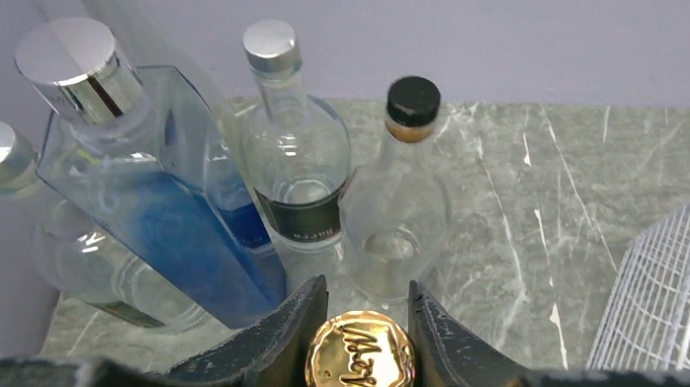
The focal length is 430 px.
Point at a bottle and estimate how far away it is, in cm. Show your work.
Pixel: (297, 155)
Endpoints: (245, 136), (347, 135)
Apparent size = sqrt((347 - 245)^2 + (136 - 135)^2) = 102 px
Real size: about 8.0 cm
Distance from the camera = focal length * real size / apparent size = 430 * 8.0 / 102 = 33.7 cm
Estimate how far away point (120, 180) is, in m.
0.18
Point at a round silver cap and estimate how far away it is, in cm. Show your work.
Pixel: (69, 61)
Endpoints: (41, 93), (117, 49)
Apparent size = sqrt((117 - 41)^2 + (93 - 49)^2) = 88 px
Real size: about 3.0 cm
Distance from the camera = focal length * real size / apparent size = 430 * 3.0 / 88 = 14.7 cm
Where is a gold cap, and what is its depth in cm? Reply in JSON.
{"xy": [361, 355], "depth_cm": 10.8}
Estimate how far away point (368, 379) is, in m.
0.10
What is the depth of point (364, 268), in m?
0.38
